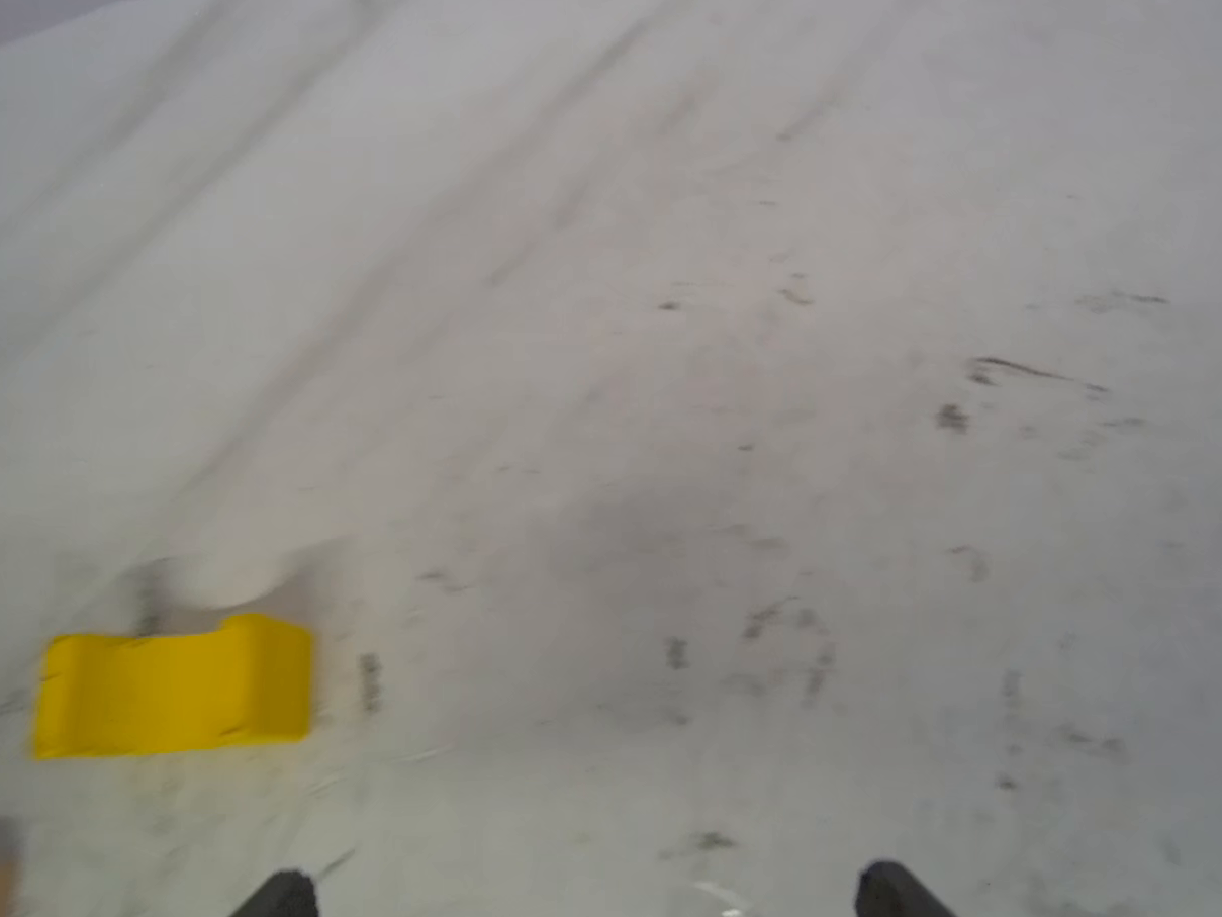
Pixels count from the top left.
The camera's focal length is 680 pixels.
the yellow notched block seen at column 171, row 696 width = 28 mm.
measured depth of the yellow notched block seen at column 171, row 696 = 180 mm.
